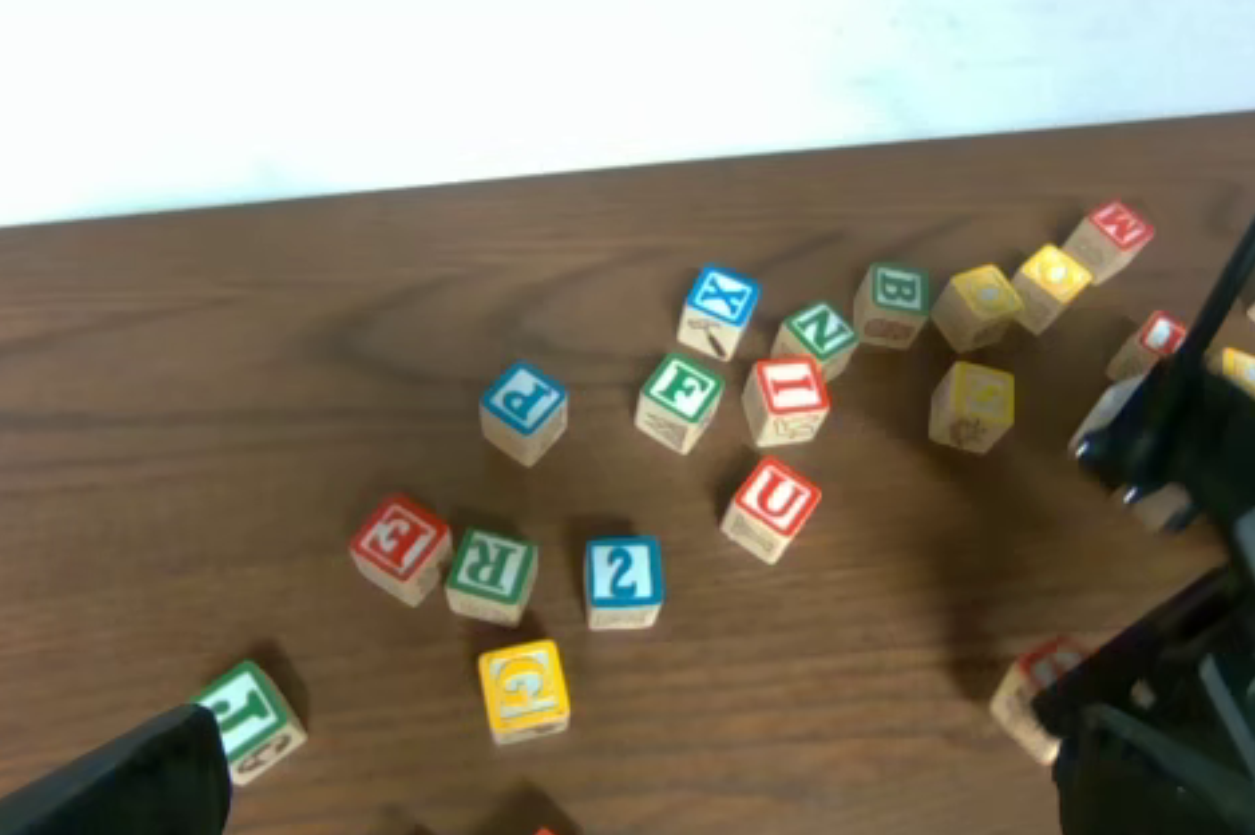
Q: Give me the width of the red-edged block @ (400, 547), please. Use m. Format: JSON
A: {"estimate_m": 0.037}
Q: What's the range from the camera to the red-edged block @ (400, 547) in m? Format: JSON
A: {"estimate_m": 0.350}
